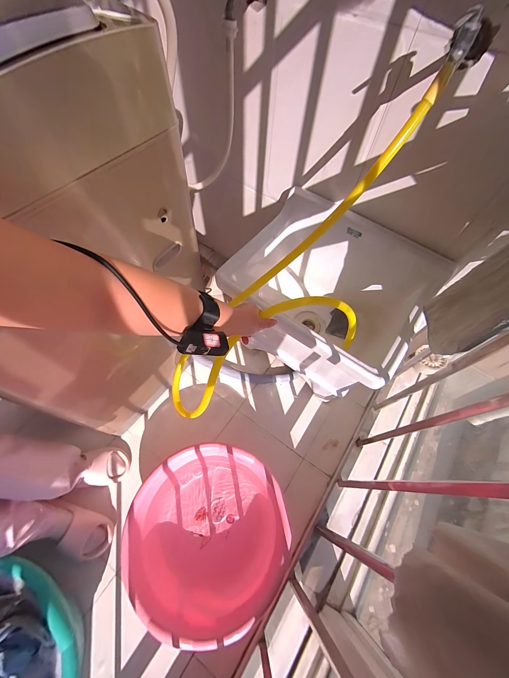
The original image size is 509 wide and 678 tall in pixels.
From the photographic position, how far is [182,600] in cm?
71.9

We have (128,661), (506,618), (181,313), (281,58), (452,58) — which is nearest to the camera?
(506,618)

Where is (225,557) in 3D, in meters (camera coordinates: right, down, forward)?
(-0.086, 0.650, 0.797)

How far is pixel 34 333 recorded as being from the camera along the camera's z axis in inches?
17.45

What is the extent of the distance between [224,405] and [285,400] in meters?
0.243

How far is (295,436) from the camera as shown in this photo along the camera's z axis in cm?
100.4

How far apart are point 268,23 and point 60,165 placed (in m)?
0.607

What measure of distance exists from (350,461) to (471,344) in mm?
458

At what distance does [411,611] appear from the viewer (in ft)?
0.720

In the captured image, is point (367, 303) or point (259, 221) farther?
point (259, 221)

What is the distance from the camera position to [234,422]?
1.018m

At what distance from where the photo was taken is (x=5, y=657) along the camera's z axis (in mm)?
570

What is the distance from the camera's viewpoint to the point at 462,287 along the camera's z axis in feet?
1.938

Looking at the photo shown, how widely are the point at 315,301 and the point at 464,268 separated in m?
0.476

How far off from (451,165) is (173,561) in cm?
127.8

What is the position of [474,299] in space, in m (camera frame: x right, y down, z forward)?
(0.451, -0.081, 0.549)

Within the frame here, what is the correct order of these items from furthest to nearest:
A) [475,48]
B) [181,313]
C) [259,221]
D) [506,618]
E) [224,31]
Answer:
[259,221], [224,31], [475,48], [181,313], [506,618]

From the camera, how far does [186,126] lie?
0.924m

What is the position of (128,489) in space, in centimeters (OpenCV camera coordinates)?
(-42.4, 50.8, 90.2)

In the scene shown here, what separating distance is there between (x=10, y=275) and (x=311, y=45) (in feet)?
2.610

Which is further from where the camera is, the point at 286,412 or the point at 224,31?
the point at 286,412

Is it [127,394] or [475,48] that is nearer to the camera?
[475,48]

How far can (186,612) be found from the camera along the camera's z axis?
0.687 m
